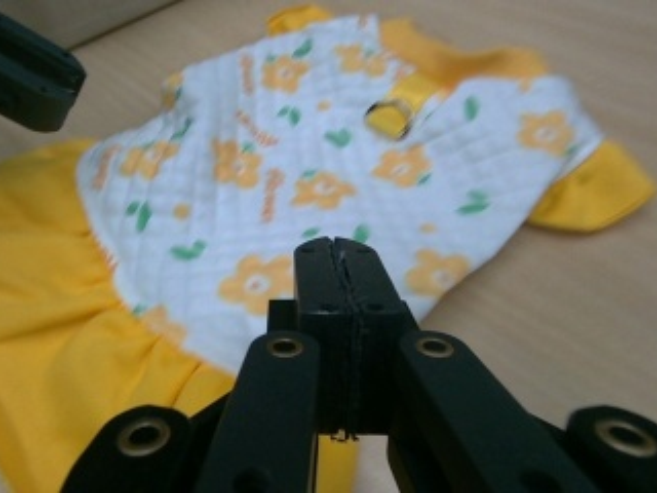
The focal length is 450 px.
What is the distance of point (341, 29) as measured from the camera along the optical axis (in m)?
0.275

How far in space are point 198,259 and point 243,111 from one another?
9.4 cm

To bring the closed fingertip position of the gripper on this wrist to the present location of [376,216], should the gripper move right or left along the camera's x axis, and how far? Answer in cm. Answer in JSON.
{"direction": "right", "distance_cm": 2.2}

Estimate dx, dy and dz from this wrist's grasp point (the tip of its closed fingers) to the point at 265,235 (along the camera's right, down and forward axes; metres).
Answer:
(-0.027, -0.011, 0.082)

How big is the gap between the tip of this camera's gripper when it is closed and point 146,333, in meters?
0.093

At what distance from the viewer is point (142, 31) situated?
32.3 cm

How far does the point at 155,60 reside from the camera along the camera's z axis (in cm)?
30.1

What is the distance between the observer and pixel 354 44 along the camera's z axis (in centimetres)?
26.6

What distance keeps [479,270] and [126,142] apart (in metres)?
0.182

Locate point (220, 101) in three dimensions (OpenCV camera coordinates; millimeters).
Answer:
(-58, -78, 236)

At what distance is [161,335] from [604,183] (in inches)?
8.30

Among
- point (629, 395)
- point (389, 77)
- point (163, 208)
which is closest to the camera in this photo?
point (629, 395)

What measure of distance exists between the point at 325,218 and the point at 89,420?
12.2 cm

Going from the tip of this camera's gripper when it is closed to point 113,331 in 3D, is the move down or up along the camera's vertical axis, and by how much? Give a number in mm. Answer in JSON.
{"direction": "down", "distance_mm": 27}

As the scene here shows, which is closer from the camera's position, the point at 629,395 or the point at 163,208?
the point at 629,395

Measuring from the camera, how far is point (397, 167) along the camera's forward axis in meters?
0.226

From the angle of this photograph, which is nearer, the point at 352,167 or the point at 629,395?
the point at 629,395

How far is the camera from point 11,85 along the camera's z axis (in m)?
0.171

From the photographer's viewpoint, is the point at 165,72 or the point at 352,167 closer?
the point at 352,167

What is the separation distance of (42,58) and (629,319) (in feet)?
0.887

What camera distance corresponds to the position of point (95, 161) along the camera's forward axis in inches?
8.37

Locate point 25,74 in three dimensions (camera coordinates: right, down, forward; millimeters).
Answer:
(-127, -72, 176)

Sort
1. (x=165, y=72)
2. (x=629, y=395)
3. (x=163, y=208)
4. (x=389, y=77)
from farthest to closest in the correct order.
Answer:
1. (x=165, y=72)
2. (x=389, y=77)
3. (x=163, y=208)
4. (x=629, y=395)

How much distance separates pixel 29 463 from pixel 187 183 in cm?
12.5

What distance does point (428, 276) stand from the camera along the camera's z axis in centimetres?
18.2

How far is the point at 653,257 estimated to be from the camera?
210 millimetres

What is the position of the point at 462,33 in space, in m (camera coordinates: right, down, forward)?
(0.093, -0.149, 0.320)
